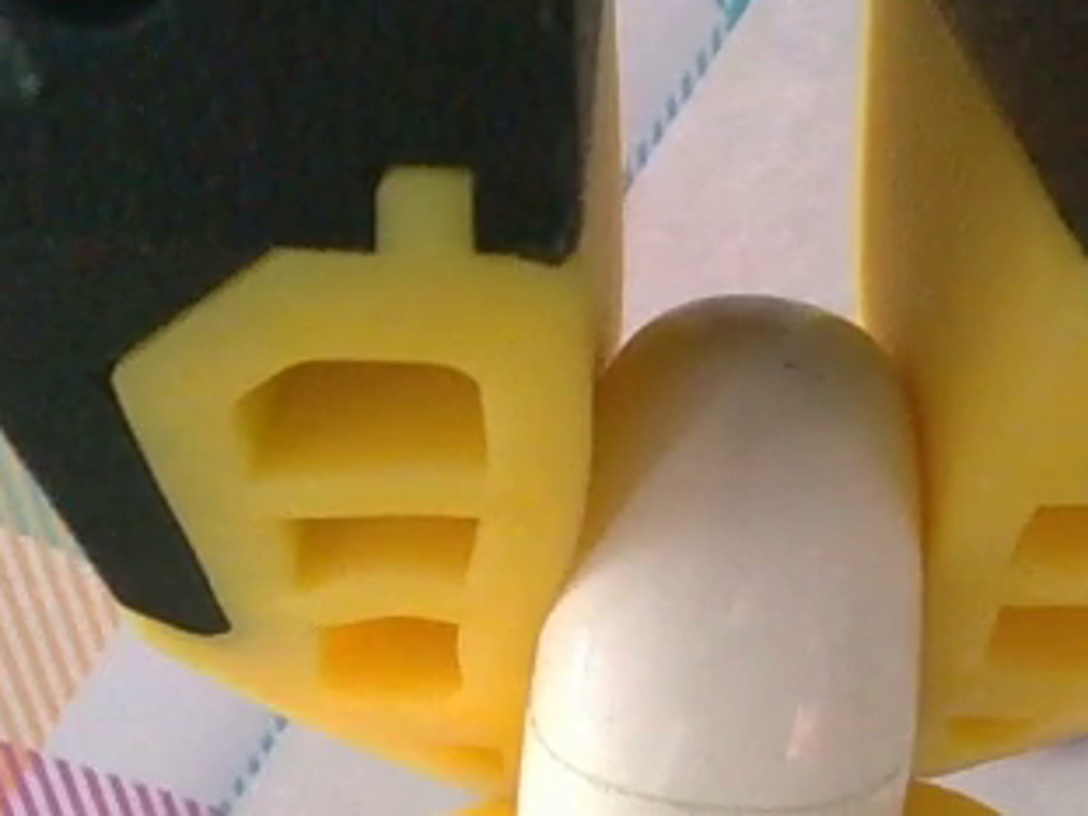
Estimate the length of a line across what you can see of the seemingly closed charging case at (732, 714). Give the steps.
Physical span ≈ 1.9 cm
Edge pixels: (532, 690), (914, 737)
Span in the image = √((914 - 532)² + (737 - 690)²) = 385 px
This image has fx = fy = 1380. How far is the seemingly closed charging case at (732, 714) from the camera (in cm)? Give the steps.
Distance = focal length · physical span / span in the image = 1380 · 1.9 / 385 = 6.8 cm
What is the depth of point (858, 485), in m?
0.069
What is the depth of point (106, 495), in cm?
6.4
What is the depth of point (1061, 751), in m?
0.327
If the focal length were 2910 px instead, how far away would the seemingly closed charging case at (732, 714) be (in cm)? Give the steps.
Distance = focal length · physical span / span in the image = 2910 · 1.9 / 385 = 14.4 cm
